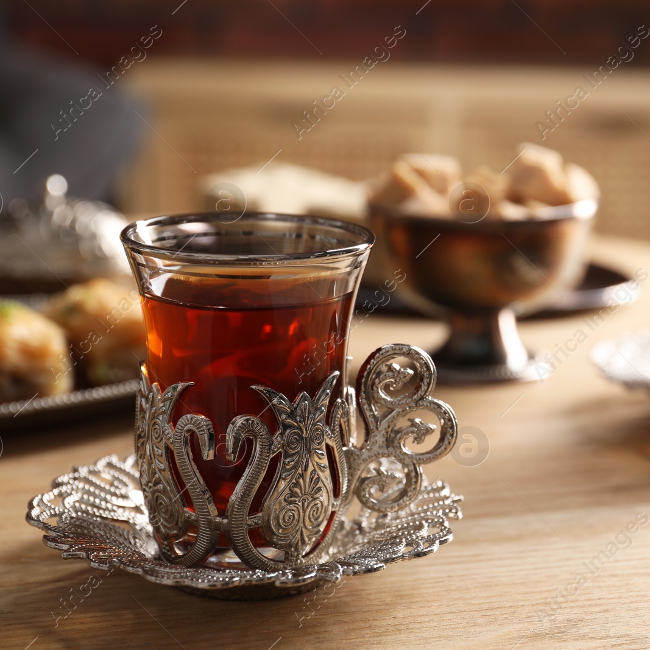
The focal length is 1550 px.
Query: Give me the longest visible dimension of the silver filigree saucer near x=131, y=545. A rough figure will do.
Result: 11 cm.
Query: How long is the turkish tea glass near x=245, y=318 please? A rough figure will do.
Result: 8 cm.
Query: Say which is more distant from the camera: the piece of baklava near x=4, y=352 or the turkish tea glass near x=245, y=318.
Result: The piece of baklava.
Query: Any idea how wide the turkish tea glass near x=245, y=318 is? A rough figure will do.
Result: 5 cm.
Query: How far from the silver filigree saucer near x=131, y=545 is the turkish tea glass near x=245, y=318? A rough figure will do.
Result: 7 cm.
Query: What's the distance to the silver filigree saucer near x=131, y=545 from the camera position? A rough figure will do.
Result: 40 cm.
